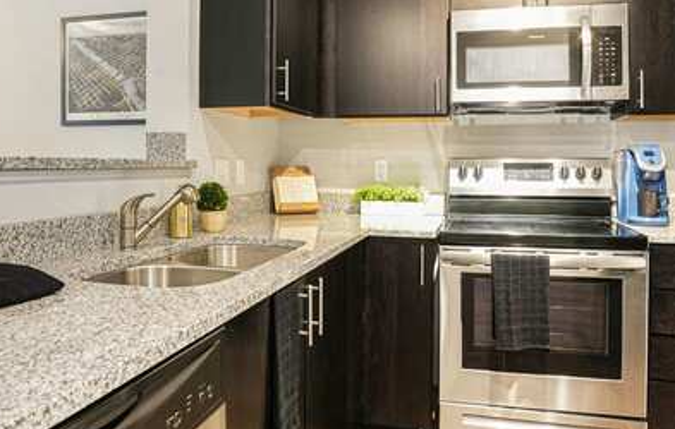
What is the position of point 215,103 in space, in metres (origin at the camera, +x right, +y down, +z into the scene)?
(-0.50, -0.46, 2.11)

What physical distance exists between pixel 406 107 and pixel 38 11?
1.95 meters

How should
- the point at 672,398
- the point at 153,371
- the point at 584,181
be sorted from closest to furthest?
the point at 153,371, the point at 672,398, the point at 584,181

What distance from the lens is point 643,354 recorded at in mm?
1882

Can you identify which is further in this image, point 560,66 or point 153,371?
point 560,66

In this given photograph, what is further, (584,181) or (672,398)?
(584,181)

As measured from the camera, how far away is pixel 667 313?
1.90 m

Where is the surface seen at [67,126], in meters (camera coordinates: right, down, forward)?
(-1.34, -0.45, 2.63)

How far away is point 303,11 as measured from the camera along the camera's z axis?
7.48ft

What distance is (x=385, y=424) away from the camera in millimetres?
2222

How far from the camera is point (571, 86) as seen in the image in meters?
2.10

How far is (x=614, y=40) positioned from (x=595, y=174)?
2.05 feet

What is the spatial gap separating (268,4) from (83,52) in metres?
1.13

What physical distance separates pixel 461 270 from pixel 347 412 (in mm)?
705

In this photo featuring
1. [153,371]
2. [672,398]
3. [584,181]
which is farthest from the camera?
[584,181]

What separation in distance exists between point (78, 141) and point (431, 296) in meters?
1.89

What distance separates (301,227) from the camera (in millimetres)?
2248

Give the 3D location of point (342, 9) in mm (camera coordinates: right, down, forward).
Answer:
(28, -996, 2399)

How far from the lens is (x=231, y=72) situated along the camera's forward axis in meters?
2.08

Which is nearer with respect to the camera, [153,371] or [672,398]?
[153,371]

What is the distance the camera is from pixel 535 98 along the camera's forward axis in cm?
213

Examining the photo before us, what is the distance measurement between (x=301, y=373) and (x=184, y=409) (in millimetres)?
616

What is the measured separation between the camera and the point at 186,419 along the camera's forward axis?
0.93 metres
